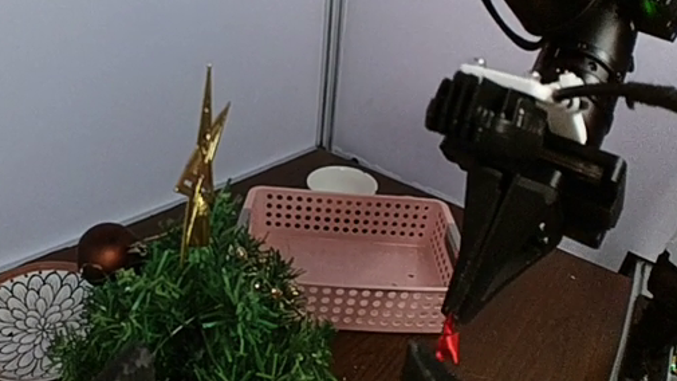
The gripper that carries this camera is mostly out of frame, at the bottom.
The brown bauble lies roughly 22.0 cm from the fingertips.
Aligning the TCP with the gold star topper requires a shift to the left.
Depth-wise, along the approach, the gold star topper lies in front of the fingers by 11.9 cm.
